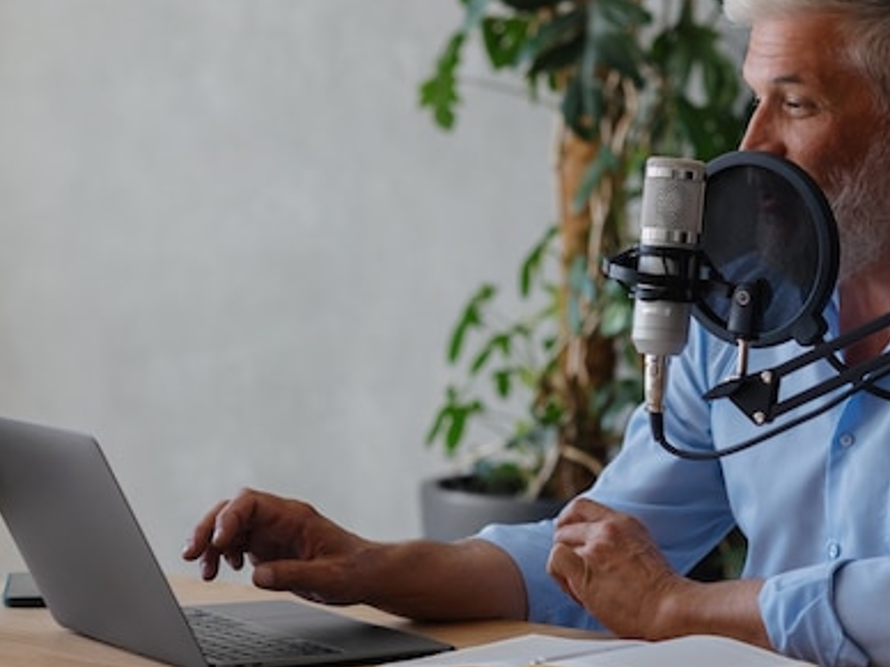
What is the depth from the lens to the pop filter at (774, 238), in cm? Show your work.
Edges: (766, 153), (766, 348)
Actual size parallel to the image plane ≈ 14.7 cm
Size in pixels = 348 - 153 = 195 px
Focal length ≈ 2050 px
Depth = focal length × actual size / size in pixels = 2050 × 14.7 / 195 = 154.5 cm
